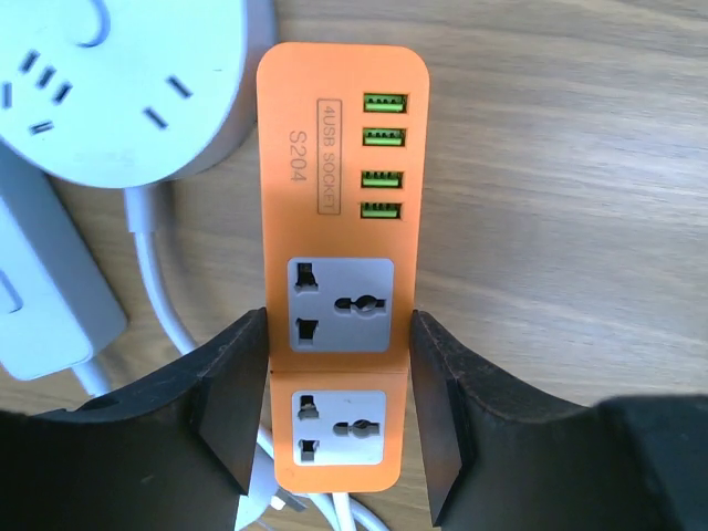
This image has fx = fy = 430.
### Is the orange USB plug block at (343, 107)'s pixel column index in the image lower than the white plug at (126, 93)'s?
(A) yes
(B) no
(B)

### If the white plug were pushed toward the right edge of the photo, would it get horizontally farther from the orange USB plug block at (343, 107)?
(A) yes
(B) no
(B)

